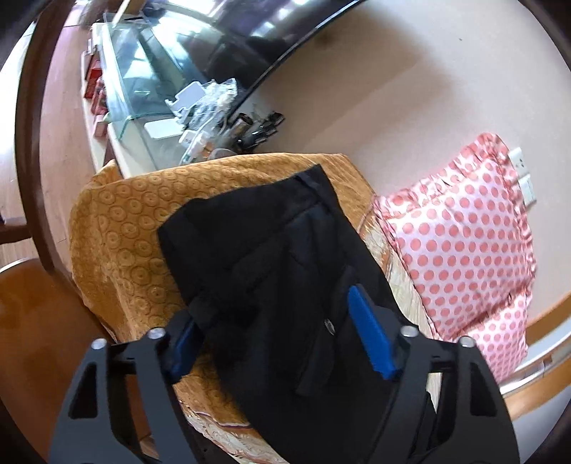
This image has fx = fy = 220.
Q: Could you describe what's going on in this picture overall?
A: A tilted view shows dark fabric draped over a mustard-yellow textured surface, with a pink spotted pillow against a pale wall. A glass-topped table holding several small items stands in the upper left, next to a brown floor. Dark gripper parts reach in from the bottom edge.
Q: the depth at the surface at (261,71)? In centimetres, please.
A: around 46.3 cm
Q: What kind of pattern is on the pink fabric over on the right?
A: It is covered in small dark pink or red spots on a lighter pink background.
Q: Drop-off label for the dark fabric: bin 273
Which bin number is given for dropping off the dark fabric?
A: Bin 273
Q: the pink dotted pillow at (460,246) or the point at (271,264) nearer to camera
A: the point at (271,264)
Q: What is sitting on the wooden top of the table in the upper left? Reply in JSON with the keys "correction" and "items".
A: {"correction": "The table top is glass, not wooden.", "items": "several small things, including pale and dark objects"}
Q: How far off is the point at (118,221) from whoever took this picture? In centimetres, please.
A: around 9.9 cm
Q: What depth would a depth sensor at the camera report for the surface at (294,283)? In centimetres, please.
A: around 13.3 cm
